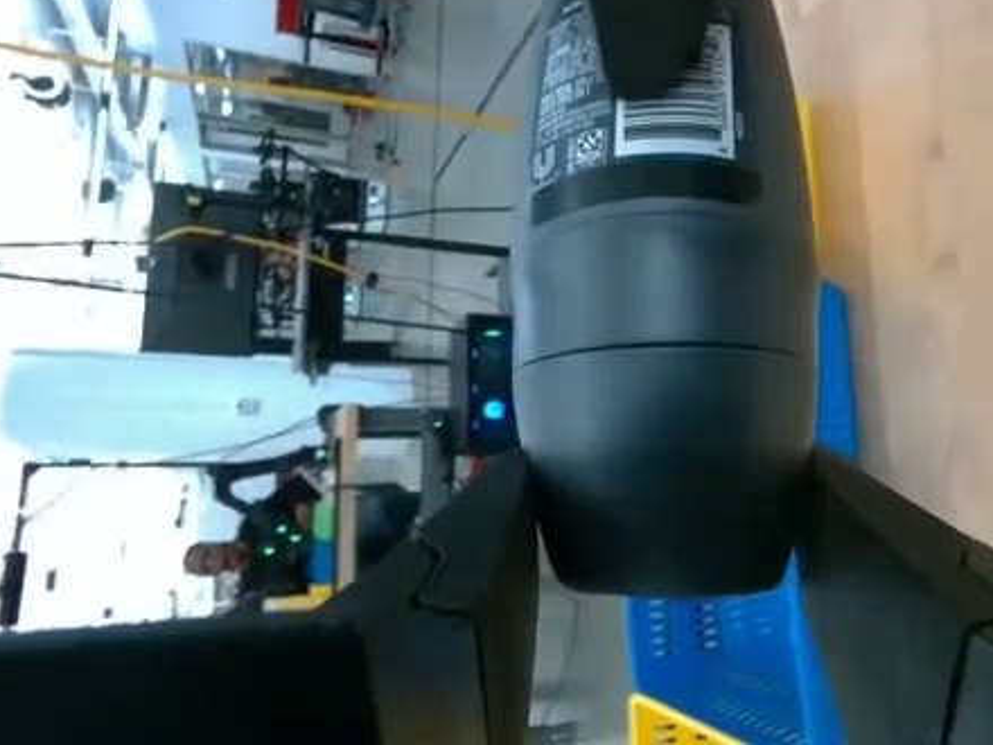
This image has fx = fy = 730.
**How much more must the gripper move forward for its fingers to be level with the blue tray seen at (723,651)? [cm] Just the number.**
24.2

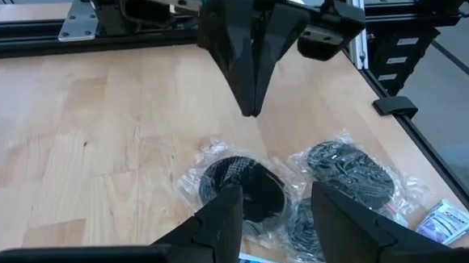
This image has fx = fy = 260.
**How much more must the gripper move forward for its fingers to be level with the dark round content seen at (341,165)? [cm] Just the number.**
15.6

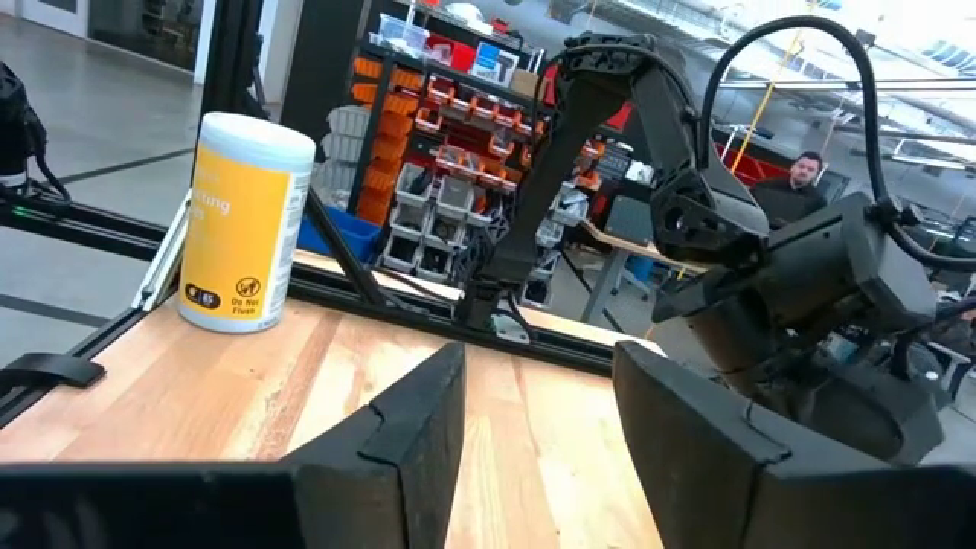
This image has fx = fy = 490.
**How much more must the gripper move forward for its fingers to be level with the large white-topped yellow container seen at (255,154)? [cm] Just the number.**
37.4

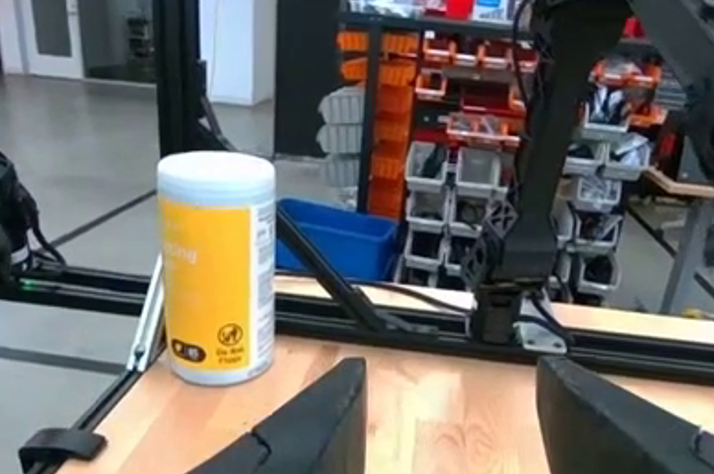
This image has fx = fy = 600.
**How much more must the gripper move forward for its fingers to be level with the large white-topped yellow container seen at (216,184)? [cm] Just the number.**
41.4

